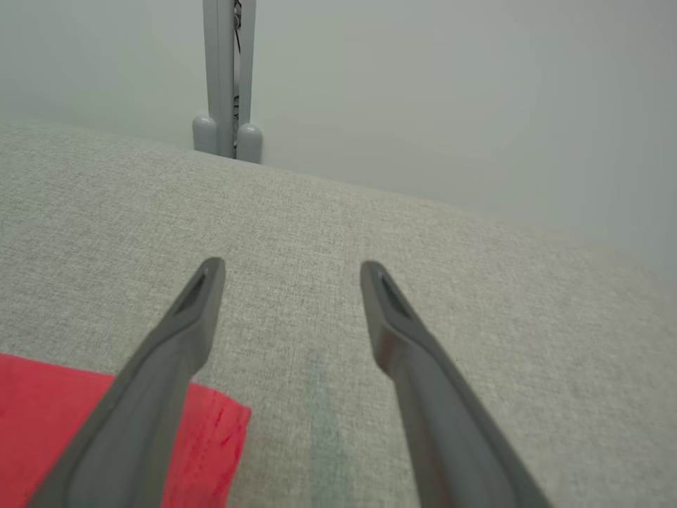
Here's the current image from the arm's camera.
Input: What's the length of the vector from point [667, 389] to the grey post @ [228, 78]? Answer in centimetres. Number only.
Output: 52.6
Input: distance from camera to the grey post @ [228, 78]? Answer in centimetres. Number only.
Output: 45.8
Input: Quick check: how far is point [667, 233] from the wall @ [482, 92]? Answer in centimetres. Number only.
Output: 38.1
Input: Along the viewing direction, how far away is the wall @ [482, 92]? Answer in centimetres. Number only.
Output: 44.3
